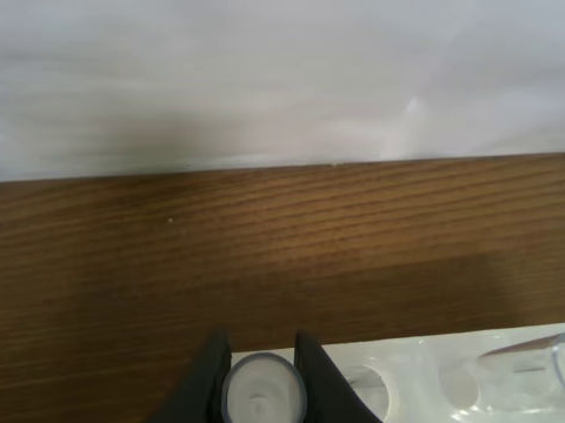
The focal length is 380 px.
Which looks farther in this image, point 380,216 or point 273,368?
point 380,216

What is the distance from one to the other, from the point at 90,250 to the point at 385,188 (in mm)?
197

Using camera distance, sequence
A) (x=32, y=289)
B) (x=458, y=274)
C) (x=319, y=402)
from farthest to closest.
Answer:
(x=458, y=274) > (x=32, y=289) > (x=319, y=402)

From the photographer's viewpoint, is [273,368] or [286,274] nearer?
[273,368]

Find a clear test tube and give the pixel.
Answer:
(263,388)

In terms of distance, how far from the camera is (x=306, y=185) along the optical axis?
10.38 inches

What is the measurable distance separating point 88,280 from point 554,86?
307mm

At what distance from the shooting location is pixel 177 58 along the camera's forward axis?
0.623 feet

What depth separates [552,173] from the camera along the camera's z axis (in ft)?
0.982

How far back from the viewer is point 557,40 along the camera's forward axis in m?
0.221

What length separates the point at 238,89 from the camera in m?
0.212

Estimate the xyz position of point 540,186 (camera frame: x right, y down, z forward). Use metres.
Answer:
(0.191, -0.019, 0.291)

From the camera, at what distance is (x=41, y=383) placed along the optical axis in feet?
0.597

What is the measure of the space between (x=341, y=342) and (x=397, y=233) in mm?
83

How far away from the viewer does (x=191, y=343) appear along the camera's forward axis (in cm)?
20.1

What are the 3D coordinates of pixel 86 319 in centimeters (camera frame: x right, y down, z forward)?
(-10.7, 5.9, 20.1)

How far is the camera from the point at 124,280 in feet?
0.703

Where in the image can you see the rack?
(445, 382)
